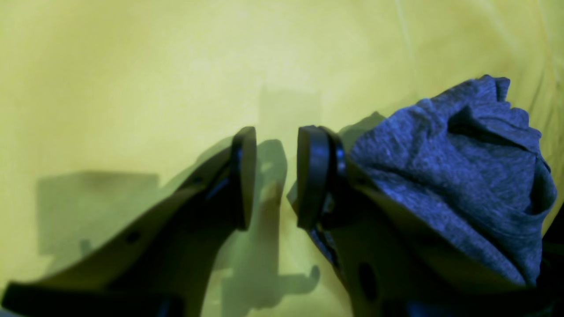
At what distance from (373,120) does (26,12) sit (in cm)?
19.9

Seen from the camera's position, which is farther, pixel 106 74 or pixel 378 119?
pixel 378 119

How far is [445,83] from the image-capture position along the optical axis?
0.667 feet

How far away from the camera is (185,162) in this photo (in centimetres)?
13.2

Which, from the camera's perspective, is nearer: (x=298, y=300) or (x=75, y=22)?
(x=75, y=22)

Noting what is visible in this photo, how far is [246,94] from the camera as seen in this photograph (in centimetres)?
14.1

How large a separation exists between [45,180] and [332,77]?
6.53 inches

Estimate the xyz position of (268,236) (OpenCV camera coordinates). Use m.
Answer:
(-0.012, 0.049, 0.155)

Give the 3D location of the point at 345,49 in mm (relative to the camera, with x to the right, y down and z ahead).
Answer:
(40, -77, 163)

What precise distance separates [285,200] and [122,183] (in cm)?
9.2

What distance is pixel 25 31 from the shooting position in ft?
0.34

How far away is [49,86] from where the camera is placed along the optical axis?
4.24 inches

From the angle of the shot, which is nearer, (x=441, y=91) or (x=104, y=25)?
(x=104, y=25)

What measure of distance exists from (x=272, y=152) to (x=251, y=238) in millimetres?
56

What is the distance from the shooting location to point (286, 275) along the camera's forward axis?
0.535 ft

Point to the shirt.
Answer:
(462,176)

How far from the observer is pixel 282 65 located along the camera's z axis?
0.485 feet

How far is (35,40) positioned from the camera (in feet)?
0.34
